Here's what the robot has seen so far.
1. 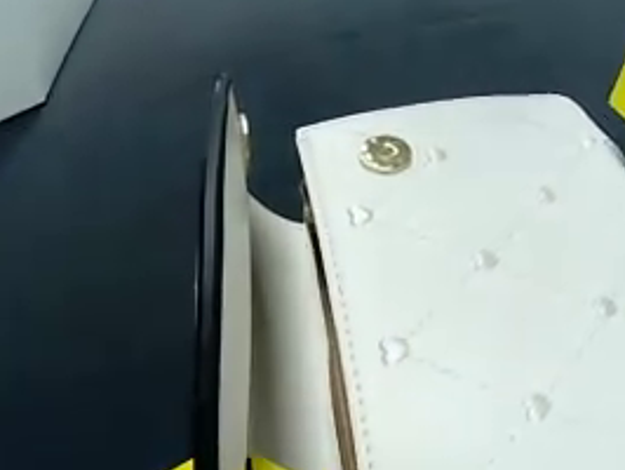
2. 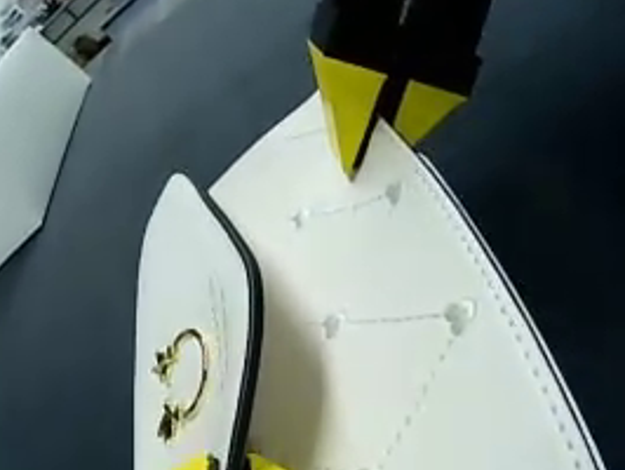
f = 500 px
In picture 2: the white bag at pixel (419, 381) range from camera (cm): 10.6
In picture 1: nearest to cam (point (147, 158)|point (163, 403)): point (163, 403)
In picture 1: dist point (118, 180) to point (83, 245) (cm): 5.5
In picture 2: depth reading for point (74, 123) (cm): 64.8
